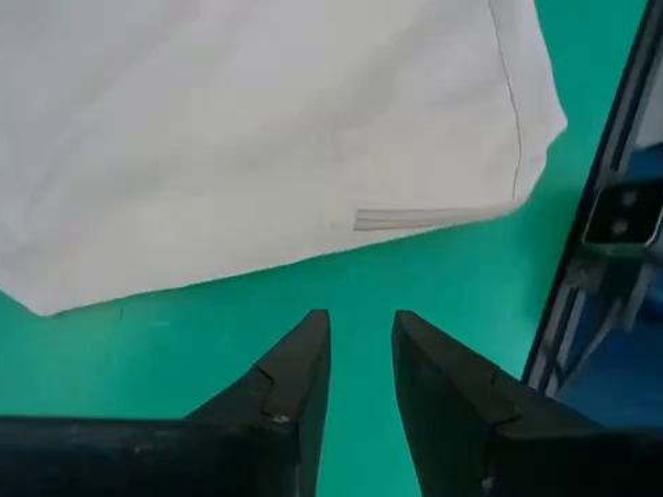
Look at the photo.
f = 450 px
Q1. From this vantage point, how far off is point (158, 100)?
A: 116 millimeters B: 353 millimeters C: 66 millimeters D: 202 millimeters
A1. D

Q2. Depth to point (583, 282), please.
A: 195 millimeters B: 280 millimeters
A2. B

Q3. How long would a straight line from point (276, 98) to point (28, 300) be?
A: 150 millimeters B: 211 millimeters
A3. A

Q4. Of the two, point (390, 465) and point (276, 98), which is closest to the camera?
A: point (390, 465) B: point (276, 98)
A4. B

